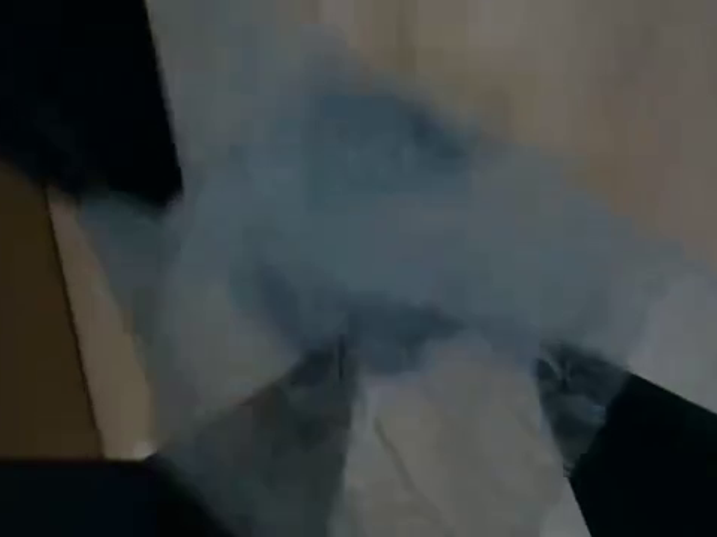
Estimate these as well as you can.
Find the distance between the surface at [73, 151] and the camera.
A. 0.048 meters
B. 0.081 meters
B
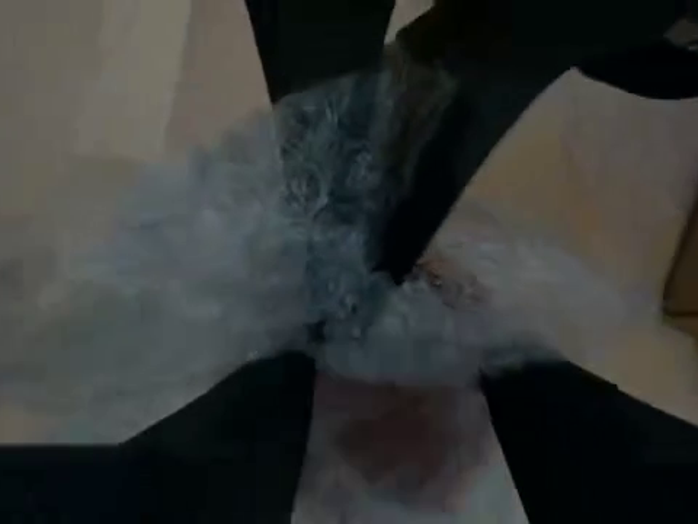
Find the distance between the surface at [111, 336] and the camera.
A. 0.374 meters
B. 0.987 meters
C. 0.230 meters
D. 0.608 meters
C
